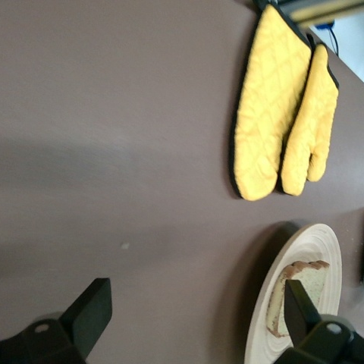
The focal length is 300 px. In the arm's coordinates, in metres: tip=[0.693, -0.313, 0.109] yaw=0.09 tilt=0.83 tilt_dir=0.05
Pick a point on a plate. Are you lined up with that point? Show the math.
Plate: pixel (325, 246)
Spot straight below the gripper: (102, 251)
Gap right in the image ≈ 0.381 m
Gap up in the image ≈ -0.089 m
Image right, in the arm's axes = (cos(yaw), sin(yaw)) = (cos(0.09), sin(0.09)) = (0.996, 0.090)
Image up, in the arm's axes = (-sin(yaw), cos(yaw)) = (-0.090, 0.996)
Move = gap right × image right + gap up × image up = 0.381 × (0.996, 0.090) + (-0.089) × (-0.090, 0.996) = (0.387, -0.054) m
Goal = tip + move = (0.693, -0.313) + (0.387, -0.054) = (1.080, -0.367) m
Length of the move = √(0.387² + (-0.054)²) = 0.391 m
Lined up (within 0.02 m)? 0.391 ≥ 0.02, so no
